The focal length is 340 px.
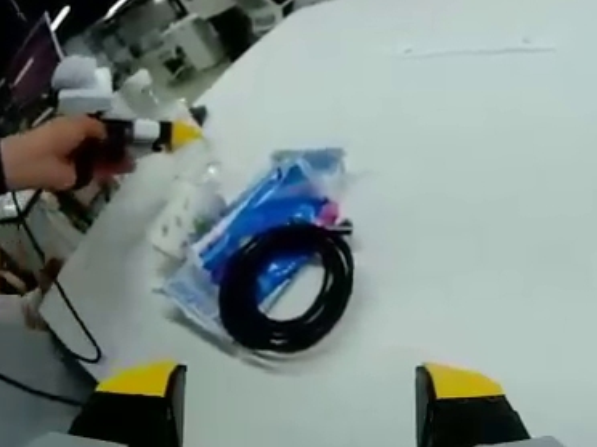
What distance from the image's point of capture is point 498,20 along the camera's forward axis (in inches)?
17.79

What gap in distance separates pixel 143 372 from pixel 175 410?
1.9 centimetres

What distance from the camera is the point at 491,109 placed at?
1.045ft

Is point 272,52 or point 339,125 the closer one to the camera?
point 339,125

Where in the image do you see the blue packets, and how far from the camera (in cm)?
(254,225), 30.7 cm

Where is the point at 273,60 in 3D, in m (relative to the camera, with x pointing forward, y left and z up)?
(0.729, 0.057, 0.382)

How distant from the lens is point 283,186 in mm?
314

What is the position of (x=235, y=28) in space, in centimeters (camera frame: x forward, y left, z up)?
(298.6, 63.4, 197.3)

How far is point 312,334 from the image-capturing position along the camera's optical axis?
23.2cm

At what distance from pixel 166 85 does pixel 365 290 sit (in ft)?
14.95

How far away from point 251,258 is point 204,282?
2.01 inches

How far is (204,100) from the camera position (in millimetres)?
735

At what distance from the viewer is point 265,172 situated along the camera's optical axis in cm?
41.7

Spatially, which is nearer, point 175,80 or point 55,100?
point 55,100

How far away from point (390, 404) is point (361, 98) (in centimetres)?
38.2

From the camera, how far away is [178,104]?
408 millimetres

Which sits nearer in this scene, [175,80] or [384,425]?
[384,425]

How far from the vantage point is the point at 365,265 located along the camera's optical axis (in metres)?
0.27

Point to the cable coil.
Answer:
[284, 285]
